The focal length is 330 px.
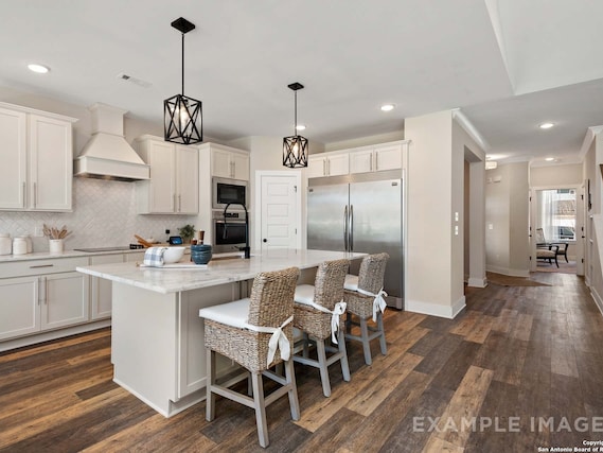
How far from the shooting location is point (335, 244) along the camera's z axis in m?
5.12

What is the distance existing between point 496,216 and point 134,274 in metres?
8.05

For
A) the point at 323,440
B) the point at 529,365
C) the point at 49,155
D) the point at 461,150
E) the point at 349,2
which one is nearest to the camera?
the point at 323,440

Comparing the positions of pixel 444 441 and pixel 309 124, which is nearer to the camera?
pixel 444 441

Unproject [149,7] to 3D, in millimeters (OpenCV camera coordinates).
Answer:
(-1009, -1450, 2171)

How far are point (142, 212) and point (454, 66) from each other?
159 inches

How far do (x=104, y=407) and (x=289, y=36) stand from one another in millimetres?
2907

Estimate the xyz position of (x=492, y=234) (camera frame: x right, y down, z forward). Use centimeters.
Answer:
(441, 19, 791)

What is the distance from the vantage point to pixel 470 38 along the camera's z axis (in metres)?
2.62

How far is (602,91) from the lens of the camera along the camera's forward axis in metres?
3.72

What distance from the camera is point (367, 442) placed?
1.84m

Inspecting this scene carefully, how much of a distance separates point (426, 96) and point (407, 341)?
266 cm

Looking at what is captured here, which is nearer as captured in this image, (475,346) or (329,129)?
(475,346)

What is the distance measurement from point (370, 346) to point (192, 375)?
1826mm

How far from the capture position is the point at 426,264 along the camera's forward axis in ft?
14.6

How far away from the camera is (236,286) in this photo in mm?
2432

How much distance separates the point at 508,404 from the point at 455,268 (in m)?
2.38

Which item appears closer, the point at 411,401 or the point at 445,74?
the point at 411,401

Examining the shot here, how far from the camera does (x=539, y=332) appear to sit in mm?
3737

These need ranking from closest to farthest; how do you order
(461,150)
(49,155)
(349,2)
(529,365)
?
1. (349,2)
2. (529,365)
3. (49,155)
4. (461,150)

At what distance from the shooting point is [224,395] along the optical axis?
193 cm

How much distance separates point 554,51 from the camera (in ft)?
11.1

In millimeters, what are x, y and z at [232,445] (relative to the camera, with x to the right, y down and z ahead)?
(-375, 1179, 1785)
